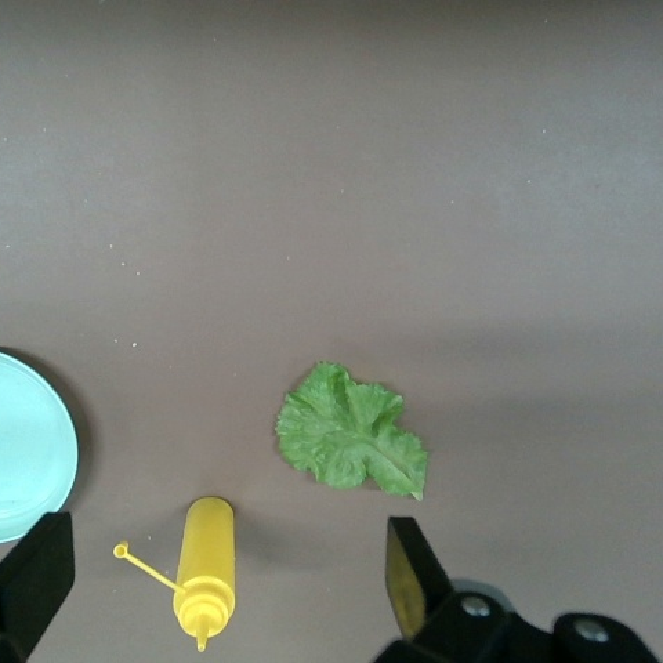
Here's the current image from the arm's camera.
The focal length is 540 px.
**Question:** After the leaf and the yellow squeeze bottle at column 203, row 587 trade places, the leaf ends up on which side of where it started in the image, left or right?
**Answer:** Left

**Question:** If someone named the wrong side of the leaf for the yellow squeeze bottle at column 203, row 587 from the camera's view, which side would a correction say: left or right?
**Answer:** Left

**Question:** Does a band rising from the image's bottom edge touch the leaf before it touches the yellow squeeze bottle at column 203, row 587?
**Answer:** No

